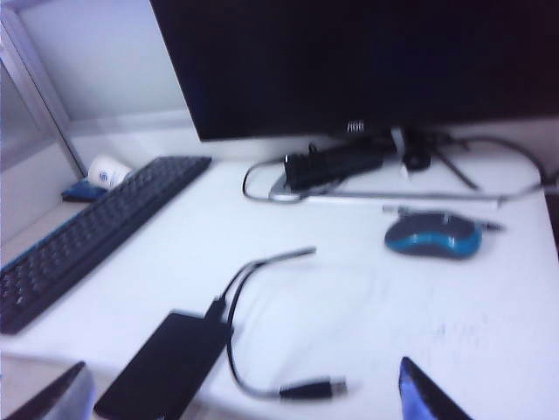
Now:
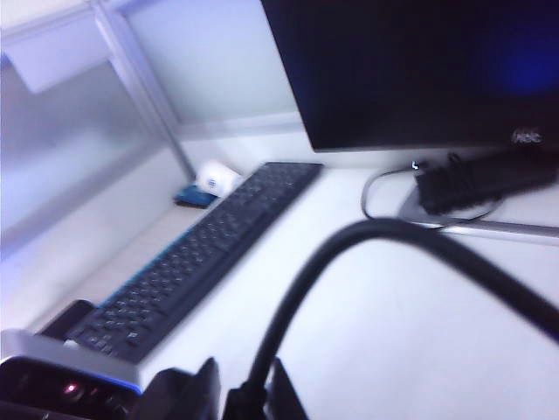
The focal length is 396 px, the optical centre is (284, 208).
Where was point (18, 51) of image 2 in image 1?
out of view
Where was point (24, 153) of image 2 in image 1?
out of view
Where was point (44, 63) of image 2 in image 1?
out of view
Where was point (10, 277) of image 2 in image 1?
out of view
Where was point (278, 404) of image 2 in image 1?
on the gripper
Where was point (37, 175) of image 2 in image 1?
out of view
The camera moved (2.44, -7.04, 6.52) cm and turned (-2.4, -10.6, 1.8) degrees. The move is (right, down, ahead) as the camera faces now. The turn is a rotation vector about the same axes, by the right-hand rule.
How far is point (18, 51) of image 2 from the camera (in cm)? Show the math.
In image 1: out of view, so can't triangulate
Estimated depth ≈ 67.2 cm
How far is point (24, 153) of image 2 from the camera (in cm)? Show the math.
In image 1: out of view, so can't triangulate
Estimated depth ≈ 70.9 cm
